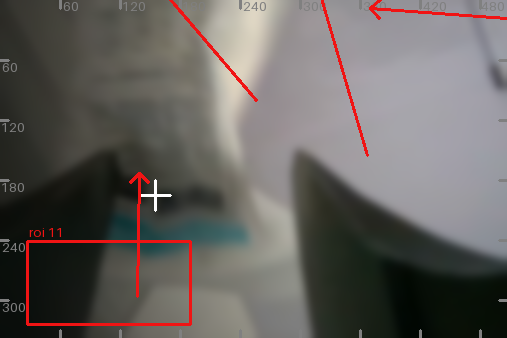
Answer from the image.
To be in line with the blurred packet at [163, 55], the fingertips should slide 12 mm to the left.
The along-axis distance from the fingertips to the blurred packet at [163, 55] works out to 23 mm.
